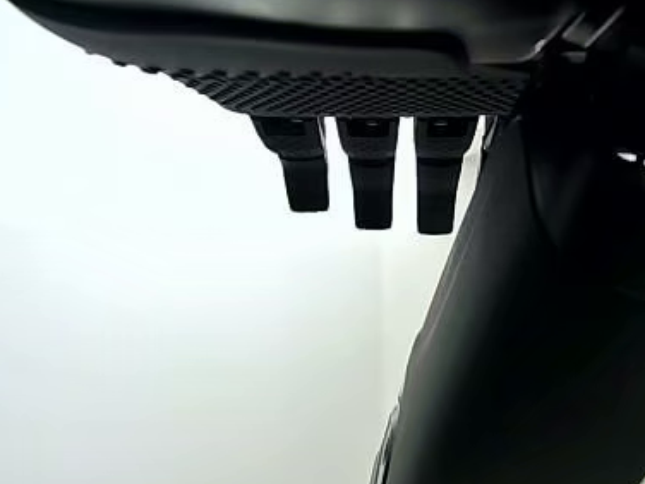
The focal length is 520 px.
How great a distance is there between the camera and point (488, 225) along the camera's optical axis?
65 millimetres

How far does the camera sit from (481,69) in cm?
6.0

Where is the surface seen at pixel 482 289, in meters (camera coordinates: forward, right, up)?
(0.066, 0.021, -0.006)

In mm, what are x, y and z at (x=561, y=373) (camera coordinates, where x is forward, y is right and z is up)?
(62, 30, -16)

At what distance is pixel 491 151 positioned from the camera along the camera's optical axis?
0.221 ft

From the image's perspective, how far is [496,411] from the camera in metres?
0.07

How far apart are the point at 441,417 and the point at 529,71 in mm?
51

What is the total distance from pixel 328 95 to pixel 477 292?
3.8cm

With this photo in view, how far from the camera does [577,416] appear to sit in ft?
0.21

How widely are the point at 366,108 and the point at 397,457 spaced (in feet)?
0.20

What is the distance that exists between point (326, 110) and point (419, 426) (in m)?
0.06

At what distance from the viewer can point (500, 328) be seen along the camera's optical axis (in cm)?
6.5

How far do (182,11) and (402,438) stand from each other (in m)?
0.07

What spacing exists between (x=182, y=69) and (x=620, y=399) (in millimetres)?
69

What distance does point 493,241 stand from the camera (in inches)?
2.52

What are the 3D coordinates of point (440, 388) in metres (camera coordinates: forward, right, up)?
(0.076, 0.017, -0.022)

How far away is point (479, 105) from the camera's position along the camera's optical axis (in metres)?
0.07

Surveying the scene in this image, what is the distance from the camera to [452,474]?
7.9cm
